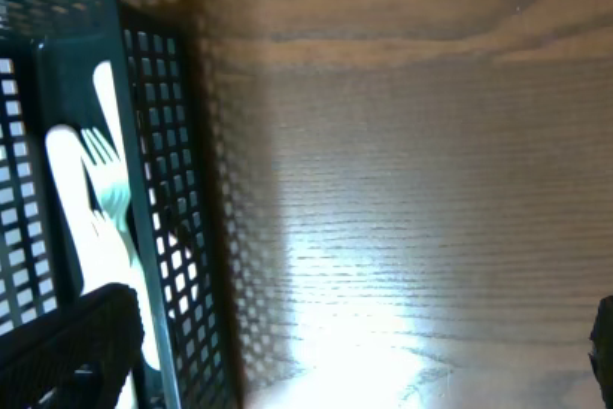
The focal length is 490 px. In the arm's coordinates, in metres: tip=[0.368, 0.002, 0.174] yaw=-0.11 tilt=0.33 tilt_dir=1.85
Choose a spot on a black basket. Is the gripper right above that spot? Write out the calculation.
Black basket: pixel (6, 30)
Where the gripper would land: (405, 173)
Gap right in the picture ≈ -0.218 m
Gap up in the picture ≈ 0.078 m
Picture right, in the arm's axes = (cos(yaw), sin(yaw)) = (cos(-0.11), sin(-0.11)) = (0.994, -0.110)
Picture up, in the arm's axes = (-sin(yaw), cos(yaw)) = (0.110, 0.994)
Move = gap right · picture right + gap up · picture up = -0.218 · (0.994, -0.110) + 0.078 · (0.110, 0.994) = (-0.208, 0.102) m
Goal = tip + move = (0.368, 0.002) + (-0.208, 0.102) = (0.160, 0.104) m
Length of the move = √((-0.208)² + 0.102²) = 0.232 m
Lined up (within 0.02 m)? 0.232 ≥ 0.02, so no
